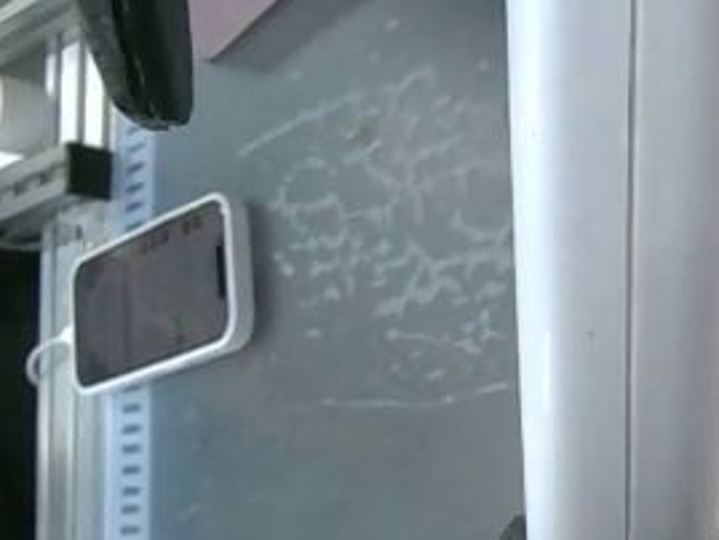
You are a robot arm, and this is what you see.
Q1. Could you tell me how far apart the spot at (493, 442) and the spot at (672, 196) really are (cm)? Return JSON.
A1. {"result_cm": 37.4}

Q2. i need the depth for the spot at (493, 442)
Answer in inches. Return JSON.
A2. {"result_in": 17.4}

